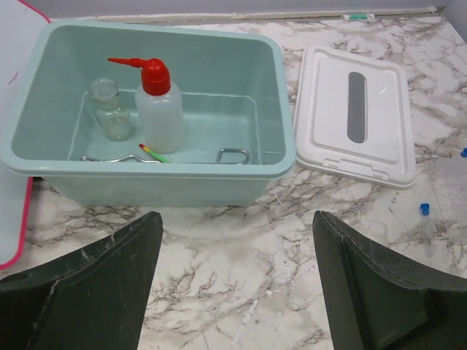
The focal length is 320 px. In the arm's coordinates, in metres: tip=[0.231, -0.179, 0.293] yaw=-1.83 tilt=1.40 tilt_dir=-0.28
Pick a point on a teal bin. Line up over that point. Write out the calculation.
Teal bin: at (275, 87)
Spot straight below the gripper: (213, 307)
Gap right in the picture ≈ 0.057 m
Gap up in the picture ≈ 0.235 m
Picture right, in the arm's axes = (cos(yaw), sin(yaw)) = (cos(-1.83), sin(-1.83)) = (-0.256, -0.967)
Picture up, in the arm's axes = (-sin(yaw), cos(yaw)) = (0.967, -0.256)
Move = gap right × picture right + gap up × picture up = 0.057 × (-0.256, -0.967) + 0.235 × (0.967, -0.256) = (0.213, -0.115) m
Target = tip + move = (0.231, -0.179) + (0.213, -0.115) = (0.444, -0.294) m
Length of the move = √(0.213² + (-0.115)²) = 0.242 m
Lined up before moving (within 0.02 m)? 0.242 ≥ 0.02, so no
